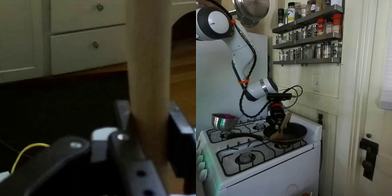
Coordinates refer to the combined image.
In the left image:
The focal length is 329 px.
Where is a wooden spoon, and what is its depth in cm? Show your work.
Position in the image: (148, 24)
Edges: (127, 59), (170, 58)
Span in the image = √((170 - 127)² + (59 - 58)²) = 43 px
Actual span ≈ 1.7 cm
Depth = focal length · actual span / span in the image = 329 · 1.7 / 43 = 13.0 cm
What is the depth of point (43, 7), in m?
1.410
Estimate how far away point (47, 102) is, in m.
1.576
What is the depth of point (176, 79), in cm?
176.3
